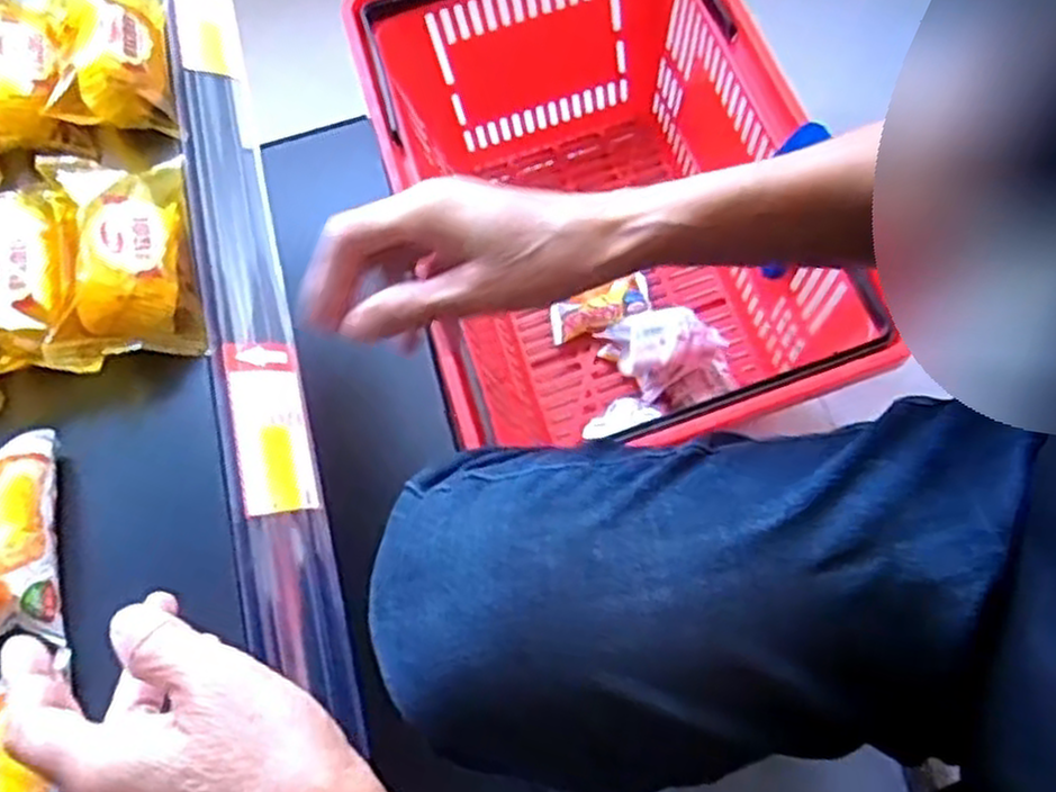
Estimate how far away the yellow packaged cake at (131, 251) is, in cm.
46.2
